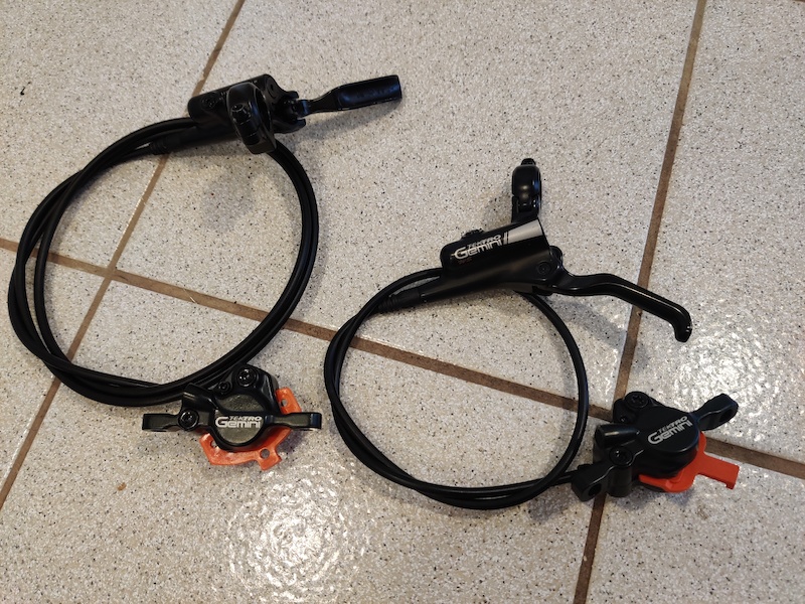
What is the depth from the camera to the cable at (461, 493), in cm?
33.1
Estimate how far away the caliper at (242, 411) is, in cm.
32.2
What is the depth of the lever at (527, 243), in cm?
34.3
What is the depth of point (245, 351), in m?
0.35
